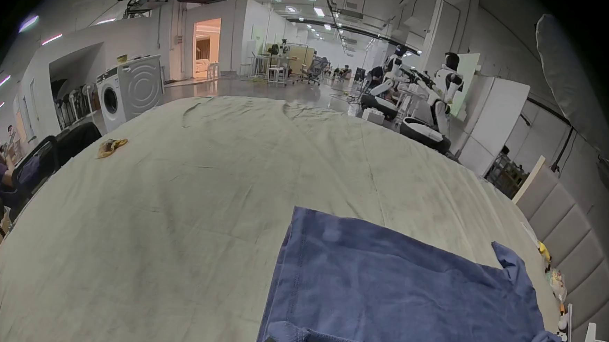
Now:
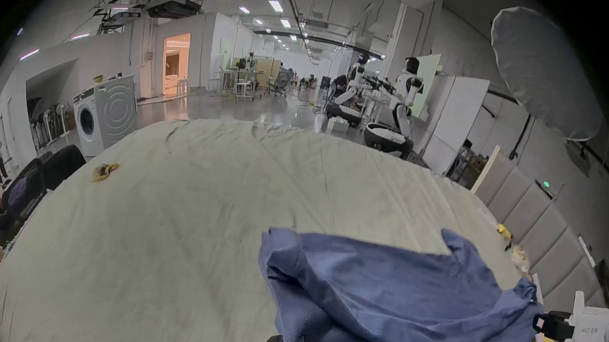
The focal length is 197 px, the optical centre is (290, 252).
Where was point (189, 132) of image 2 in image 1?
[211, 107]
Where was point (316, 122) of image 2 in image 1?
[350, 112]
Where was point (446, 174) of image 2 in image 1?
[486, 179]
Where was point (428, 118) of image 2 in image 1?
[466, 118]
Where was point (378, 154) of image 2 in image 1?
[423, 148]
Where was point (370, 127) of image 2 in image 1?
[407, 121]
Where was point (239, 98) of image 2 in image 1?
[270, 84]
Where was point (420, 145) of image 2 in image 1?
[457, 146]
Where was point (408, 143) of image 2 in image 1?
[446, 142]
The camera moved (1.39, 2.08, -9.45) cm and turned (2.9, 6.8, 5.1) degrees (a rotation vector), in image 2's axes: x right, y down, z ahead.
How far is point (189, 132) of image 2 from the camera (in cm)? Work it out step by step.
Match in image 1: (211, 107)
Lens distortion: too large to triangulate
Depth by eye ≈ 61.7 cm
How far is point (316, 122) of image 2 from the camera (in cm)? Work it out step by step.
Match in image 1: (350, 112)
Lens distortion: too large to triangulate
Depth by eye ≈ 301.5 cm
